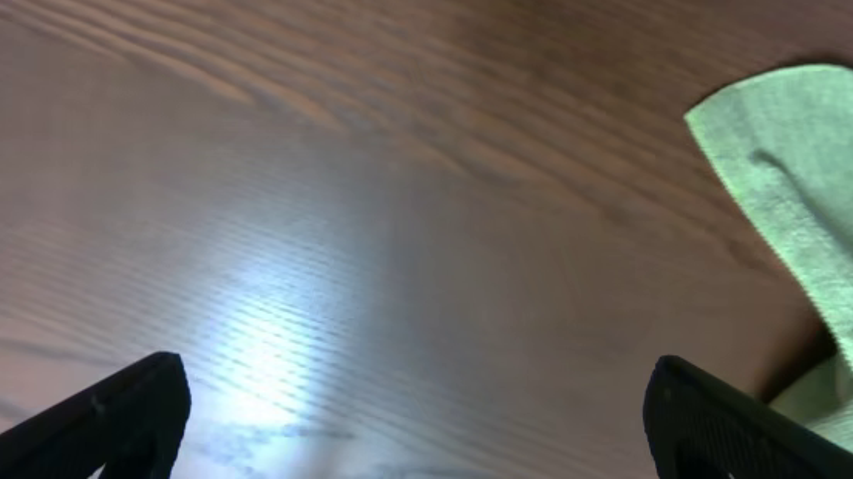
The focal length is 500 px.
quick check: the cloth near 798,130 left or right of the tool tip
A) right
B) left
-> A
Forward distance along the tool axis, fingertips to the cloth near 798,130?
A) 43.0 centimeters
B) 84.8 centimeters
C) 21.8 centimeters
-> C
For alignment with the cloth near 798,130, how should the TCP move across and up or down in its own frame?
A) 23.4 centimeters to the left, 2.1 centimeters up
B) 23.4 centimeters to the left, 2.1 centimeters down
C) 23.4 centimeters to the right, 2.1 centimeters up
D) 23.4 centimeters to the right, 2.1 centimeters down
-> D
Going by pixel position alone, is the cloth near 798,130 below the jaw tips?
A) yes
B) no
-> B
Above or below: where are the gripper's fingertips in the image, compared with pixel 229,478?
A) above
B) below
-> A
